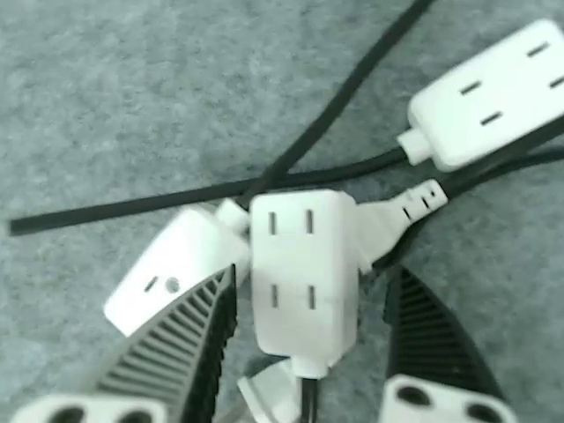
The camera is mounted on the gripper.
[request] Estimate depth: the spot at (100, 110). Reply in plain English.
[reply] The estimated depth of the spot at (100, 110) from the camera is 6.5 inches.
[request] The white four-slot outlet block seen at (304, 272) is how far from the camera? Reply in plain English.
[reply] As far as I can tell, the white four-slot outlet block seen at (304, 272) is 5.0 inches from the camera.
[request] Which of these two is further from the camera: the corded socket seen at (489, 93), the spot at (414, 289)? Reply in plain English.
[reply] Of the pair the corded socket seen at (489, 93) and the spot at (414, 289), the one farther out is the corded socket seen at (489, 93).
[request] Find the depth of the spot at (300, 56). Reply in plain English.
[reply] In camera coordinates, the spot at (300, 56) has a depth of 6.3 inches.
